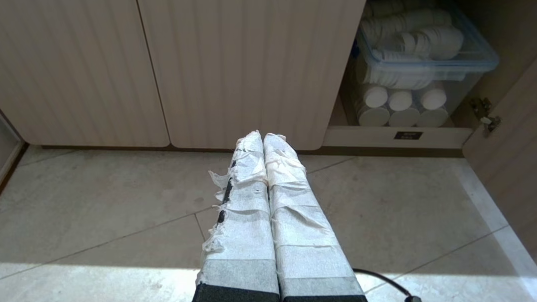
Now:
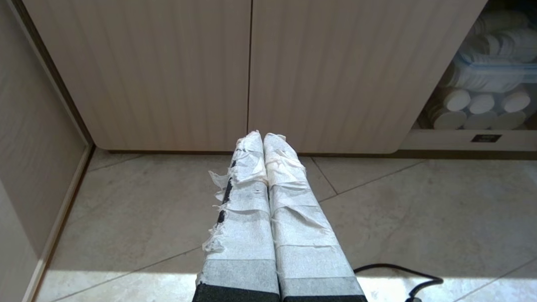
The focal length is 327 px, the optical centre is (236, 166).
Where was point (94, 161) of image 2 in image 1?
[26, 156]
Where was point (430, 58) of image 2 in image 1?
[327, 54]
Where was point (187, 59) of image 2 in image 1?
[89, 55]
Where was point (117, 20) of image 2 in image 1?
[11, 16]
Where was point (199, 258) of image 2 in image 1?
[112, 251]
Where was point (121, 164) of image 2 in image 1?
[53, 159]
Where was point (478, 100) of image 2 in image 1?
[396, 97]
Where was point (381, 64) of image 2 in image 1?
[280, 60]
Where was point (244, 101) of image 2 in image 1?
[156, 97]
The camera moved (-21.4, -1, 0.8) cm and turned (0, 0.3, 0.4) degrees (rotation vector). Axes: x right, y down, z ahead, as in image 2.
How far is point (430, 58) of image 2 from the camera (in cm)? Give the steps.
Same point in image 1: (327, 54)
Lens distortion: small
Corrected for the turn = (327, 54) rotated by (0, -0.3, -0.4) degrees = (324, 54)
Parallax in x = 324 − 430 = -106 px
Pixels from centre = 324 − 236 = 88 px
Depth = (focal length × move right − pixels from centre × move ahead) ÷ parallax = (327 × (-21.4) − 88 × 0.8) ÷ (-106) = (-6997.8 − 70.4) ÷ (-106) = -7068.2 ÷ (-106) = 66.7 cm
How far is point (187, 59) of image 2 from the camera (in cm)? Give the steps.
Same point in image 1: (89, 55)
Lens distortion: small
Corrected for the turn = (89, 55) rotated by (0, -0.3, -0.4) degrees = (86, 56)
Parallax in x = 86 − 187 = -101 px
Pixels from centre = 86 − 236 = -150 px
Depth = (focal length × move right − pixels from centre × move ahead) ÷ parallax = (327 × (-21.4) − (-150) × 0.8) ÷ (-101) = (-6997.8 − (-120)) ÷ (-101) = -6877.8 ÷ (-101) = 68.1 cm
